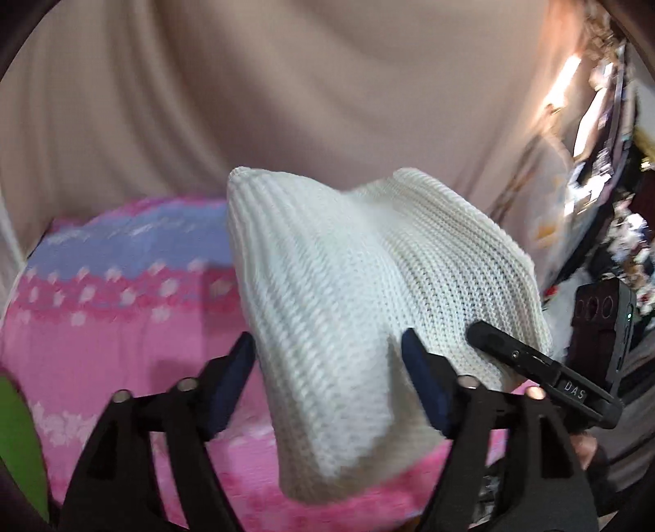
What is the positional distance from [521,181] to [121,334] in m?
1.202

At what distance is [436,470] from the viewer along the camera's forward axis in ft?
1.026

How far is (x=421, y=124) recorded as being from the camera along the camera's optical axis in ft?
1.615

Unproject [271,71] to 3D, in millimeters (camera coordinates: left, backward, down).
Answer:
(102, -351, -363)

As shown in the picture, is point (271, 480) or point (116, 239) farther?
point (116, 239)

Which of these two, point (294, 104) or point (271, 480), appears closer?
point (271, 480)

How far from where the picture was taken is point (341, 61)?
1.172 feet

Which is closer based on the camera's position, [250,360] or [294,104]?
[250,360]

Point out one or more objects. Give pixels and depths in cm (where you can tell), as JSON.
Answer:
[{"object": "white knitted sweater", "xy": [369, 266]}, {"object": "beige curtain", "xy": [287, 82], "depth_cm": 37.5}, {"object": "pink rose-print bedspread", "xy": [102, 352]}]

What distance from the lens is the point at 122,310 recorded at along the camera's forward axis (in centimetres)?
34.3

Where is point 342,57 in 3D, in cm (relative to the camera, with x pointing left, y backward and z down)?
(-3.0, -35.2, -39.7)

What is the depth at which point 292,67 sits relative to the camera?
0.353 metres

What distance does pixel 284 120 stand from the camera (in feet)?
1.437

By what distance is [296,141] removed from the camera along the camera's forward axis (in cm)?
47.9

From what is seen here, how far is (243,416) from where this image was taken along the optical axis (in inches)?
12.41

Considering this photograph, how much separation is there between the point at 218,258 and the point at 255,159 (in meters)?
0.230

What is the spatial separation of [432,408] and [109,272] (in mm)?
570

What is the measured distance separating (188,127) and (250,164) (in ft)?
0.557
